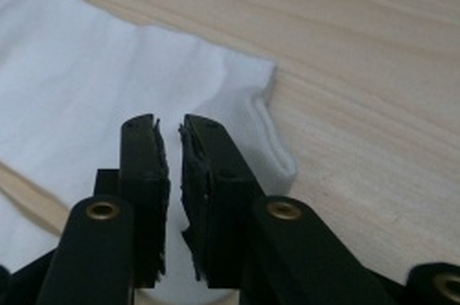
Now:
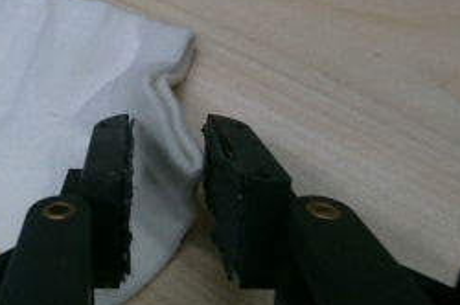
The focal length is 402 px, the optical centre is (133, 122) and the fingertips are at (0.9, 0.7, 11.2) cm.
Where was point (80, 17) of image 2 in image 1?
[173, 47]
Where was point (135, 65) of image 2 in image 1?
[225, 89]
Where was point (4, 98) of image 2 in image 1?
[102, 115]
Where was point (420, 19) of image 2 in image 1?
[459, 53]
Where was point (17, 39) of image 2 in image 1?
[104, 65]
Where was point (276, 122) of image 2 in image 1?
[345, 138]
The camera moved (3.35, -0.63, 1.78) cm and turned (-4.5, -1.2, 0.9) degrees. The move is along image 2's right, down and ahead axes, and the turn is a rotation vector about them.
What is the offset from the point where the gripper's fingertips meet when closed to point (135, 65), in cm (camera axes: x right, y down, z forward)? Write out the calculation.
In image 1: (225, 89)
Lens distortion: small
With the camera's turn undone = (225, 89) rotated by (4.5, 1.2, -0.9) degrees = (234, 55)
Shift in x = 234 - 135 = 99 px
Pixels from centre = 234 - 133 = 101 px
Depth = (focal length × move right - pixels from centre × move ahead) / shift = (402 × 3.35 - 101 × 1.78) / 99 = (1346.7 - 179.78) / 99 = 1166.92 / 99 = 11.8 cm
Right of the camera = (x - centre x) × depth / focal length = (135 - 133) × 11.8 / 402 = 0.1 cm
Down from the camera = (y - centre y) × depth / focal length = (65 - 122) × 11.8 / 402 = -1.7 cm
From the fingertips = (right, down, depth) - fingertips = (0.1, -1.7, 11.8) - (0.9, 0.7, 11.2) = (-0.8, -2.4, 0.6) cm
Between the fingers? no
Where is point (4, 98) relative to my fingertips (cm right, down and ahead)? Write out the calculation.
In image 1: (102, 115)
Lens distortion: small
With the camera's turn undone = (102, 115) rotated by (4.5, 1.2, -0.9) degrees = (110, 84)
Shift in x = 110 - 4 = 106 px
Pixels from centre = 110 - 133 = -23 px
Depth = (focal length × move right - pixels from centre × move ahead) / shift = (402 × 3.35 - (-23) × 1.78) / 106 = (1346.7 - (-40.94)) / 106 = 1387.64 / 106 = 13.1 cm
Right of the camera = (x - centre x) × depth / focal length = (4 - 133) × 13.1 / 402 = -4.2 cm
Down from the camera = (y - centre y) × depth / focal length = (98 - 122) × 13.1 / 402 = -0.8 cm
From the fingertips = (right, down, depth) - fingertips = (-4.2, -0.8, 13.1) - (0.9, 0.7, 11.2) = (-5.1, -1.5, 1.9) cm
Between the fingers? no
